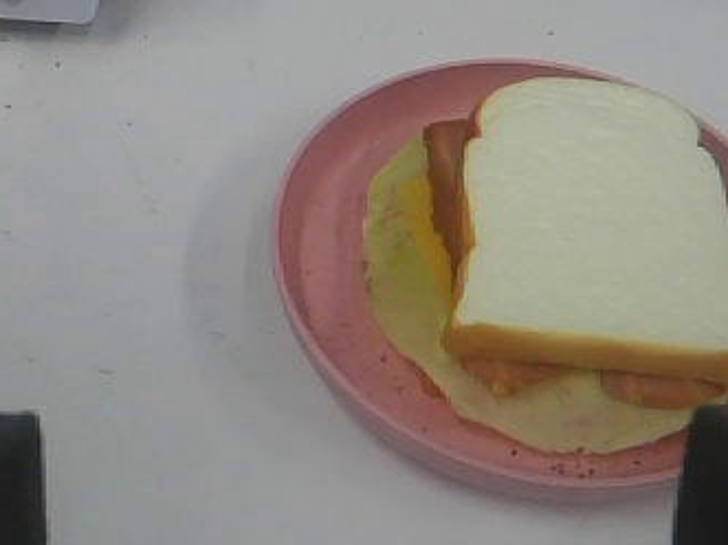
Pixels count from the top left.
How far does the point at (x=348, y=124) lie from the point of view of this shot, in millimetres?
Around 466mm.
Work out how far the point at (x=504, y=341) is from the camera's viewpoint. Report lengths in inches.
Roughly 14.7in from the viewpoint.
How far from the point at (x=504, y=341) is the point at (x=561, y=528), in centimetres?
roughly 6.7cm
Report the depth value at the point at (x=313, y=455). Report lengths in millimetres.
Somewhere near 394mm.
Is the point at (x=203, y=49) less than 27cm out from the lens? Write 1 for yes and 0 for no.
0
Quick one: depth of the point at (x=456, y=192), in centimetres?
It's roughly 41.1cm from the lens.
